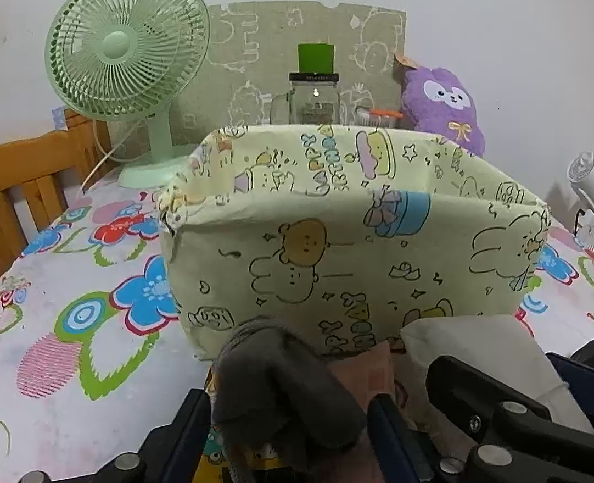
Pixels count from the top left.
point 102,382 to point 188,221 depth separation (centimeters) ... 4
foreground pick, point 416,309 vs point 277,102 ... point 416,309
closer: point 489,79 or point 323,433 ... point 323,433
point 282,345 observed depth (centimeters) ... 10
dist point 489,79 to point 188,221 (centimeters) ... 71
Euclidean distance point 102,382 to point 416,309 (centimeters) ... 18
